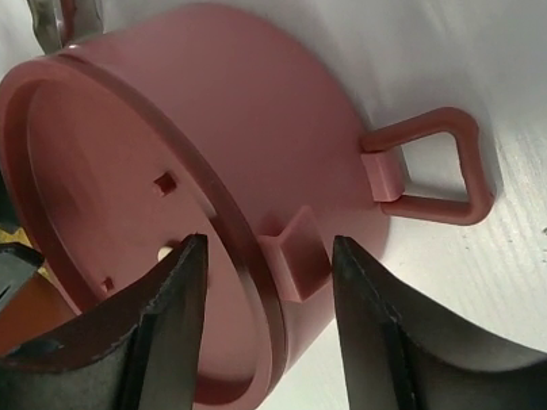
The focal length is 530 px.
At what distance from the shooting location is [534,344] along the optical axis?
186 millimetres

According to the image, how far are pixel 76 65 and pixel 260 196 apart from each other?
0.219ft

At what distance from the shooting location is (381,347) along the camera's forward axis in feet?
0.28

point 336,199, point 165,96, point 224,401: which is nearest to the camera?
point 165,96

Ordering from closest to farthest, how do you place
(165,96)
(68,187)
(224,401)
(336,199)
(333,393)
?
(165,96), (336,199), (224,401), (68,187), (333,393)

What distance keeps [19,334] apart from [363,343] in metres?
0.43

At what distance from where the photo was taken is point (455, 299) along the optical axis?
7.79 inches

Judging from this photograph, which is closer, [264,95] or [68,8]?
[264,95]

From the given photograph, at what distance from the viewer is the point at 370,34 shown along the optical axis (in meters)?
0.16

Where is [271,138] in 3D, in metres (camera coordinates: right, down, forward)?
(-0.001, -0.019, 0.153)

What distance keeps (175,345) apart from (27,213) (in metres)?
0.16

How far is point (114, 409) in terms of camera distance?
6.8cm

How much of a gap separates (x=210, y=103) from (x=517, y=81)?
0.09 m

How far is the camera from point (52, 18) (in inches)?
9.62

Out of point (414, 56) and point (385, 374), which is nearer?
point (385, 374)

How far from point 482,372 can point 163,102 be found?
116 millimetres

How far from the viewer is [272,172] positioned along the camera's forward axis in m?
0.15

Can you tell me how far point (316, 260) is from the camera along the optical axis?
0.15 meters

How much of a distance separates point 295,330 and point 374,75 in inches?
3.34

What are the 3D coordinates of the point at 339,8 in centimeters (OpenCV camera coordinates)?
(2.1, -6.3, 16.5)

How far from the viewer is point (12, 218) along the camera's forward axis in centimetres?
27.8

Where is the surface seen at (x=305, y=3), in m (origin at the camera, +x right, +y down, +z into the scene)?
(0.011, -0.067, 0.172)
